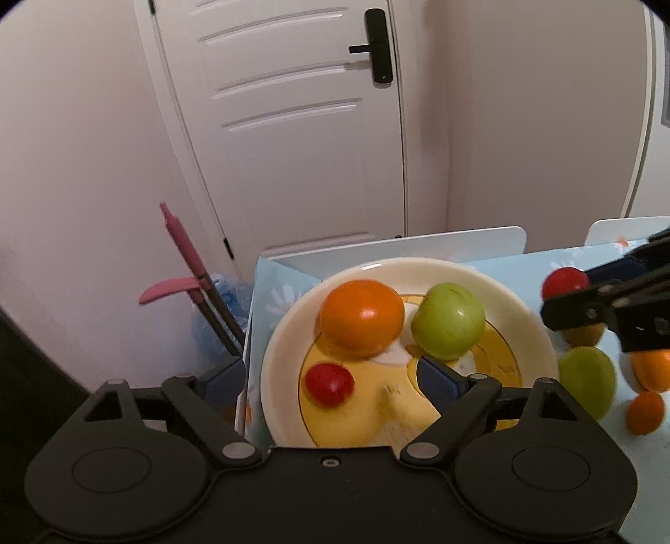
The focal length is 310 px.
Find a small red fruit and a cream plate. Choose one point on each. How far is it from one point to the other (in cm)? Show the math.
Small red fruit: pixel (329, 385), depth ~ 19.0 cm
Cream plate: pixel (419, 266), depth ~ 25.6 cm
Gap in the image plane ~ 11.0 cm
Depth gap = 25.6 - 19.0 = 6.6 cm
Total distance = sqrt(gap in the image plane**2 + depth gap**2) = sqrt(11.0**2 + 6.6**2) = 12.8 cm
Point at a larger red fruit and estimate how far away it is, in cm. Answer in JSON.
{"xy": [563, 283], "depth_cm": 13.6}
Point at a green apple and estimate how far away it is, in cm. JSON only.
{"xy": [448, 320], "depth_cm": 19.0}
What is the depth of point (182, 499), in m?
0.04
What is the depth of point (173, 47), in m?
0.70
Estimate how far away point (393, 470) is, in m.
0.06
